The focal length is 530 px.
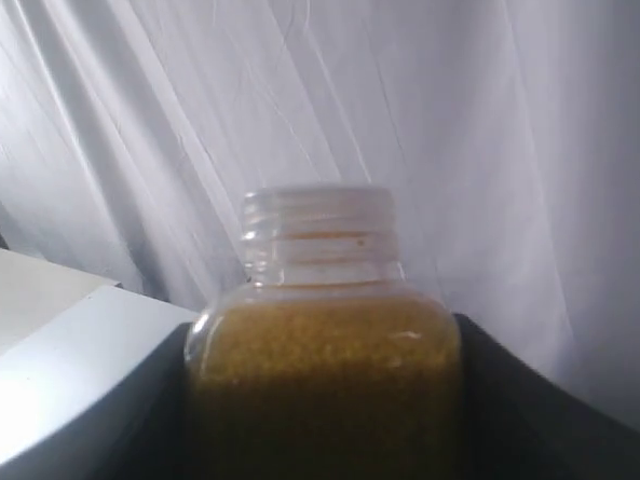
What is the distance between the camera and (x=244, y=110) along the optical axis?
73.8cm

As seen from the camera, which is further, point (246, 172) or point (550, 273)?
point (246, 172)

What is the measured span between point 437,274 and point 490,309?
0.239 ft

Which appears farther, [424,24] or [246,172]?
[246,172]

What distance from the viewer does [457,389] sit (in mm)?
92

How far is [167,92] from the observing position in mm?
841

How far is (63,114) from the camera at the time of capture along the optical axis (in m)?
1.16

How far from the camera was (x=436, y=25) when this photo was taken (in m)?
0.48

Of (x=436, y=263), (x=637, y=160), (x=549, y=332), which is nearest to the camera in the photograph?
(x=637, y=160)

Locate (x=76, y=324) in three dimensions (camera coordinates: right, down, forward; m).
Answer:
(-0.494, 0.170, 1.086)

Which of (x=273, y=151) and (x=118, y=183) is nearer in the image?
(x=273, y=151)

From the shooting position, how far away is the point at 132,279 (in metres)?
1.45

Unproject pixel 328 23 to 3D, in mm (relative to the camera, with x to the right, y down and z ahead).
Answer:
(9, -231, 560)

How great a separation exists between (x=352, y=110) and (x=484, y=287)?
0.834 feet

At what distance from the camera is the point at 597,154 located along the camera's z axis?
1.434 feet

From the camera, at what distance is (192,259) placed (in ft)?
3.69

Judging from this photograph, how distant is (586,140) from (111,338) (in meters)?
0.85

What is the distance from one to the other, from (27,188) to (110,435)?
177.2cm

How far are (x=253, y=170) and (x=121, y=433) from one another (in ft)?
2.43

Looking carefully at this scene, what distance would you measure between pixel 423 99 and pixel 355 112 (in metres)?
0.10

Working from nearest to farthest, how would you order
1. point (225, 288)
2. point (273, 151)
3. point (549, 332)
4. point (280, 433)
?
point (280, 433) → point (549, 332) → point (273, 151) → point (225, 288)

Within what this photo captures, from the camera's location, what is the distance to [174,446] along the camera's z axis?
92 millimetres

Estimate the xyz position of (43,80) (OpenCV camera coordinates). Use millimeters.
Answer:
(-588, -340, 1121)
